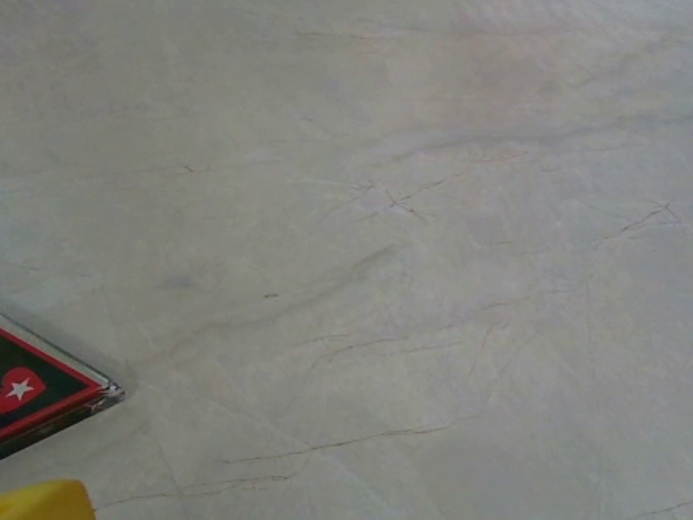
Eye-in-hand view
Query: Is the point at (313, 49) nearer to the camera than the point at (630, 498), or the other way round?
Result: The point at (630, 498).
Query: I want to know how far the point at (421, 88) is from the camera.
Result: 28.2 cm.
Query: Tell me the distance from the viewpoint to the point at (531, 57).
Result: 29.0 cm.
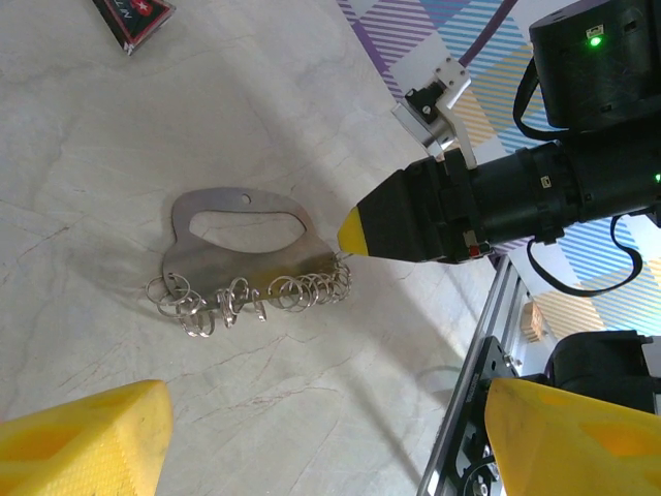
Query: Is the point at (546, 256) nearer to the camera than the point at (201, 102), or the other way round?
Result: The point at (201, 102).
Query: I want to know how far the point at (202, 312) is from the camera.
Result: 23.5 cm.
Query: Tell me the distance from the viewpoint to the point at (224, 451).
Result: 21.3 cm.
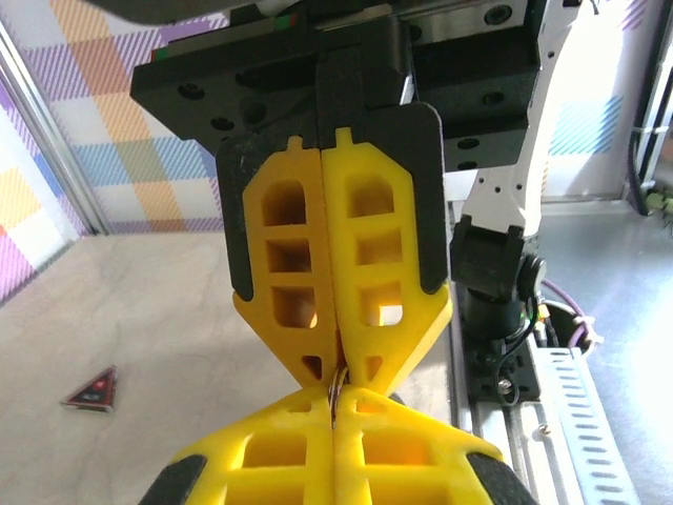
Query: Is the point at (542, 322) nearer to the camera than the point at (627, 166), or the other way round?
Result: The point at (542, 322).
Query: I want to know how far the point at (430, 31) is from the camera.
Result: 9.6 cm.
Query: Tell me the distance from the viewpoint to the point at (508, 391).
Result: 40.6 cm.
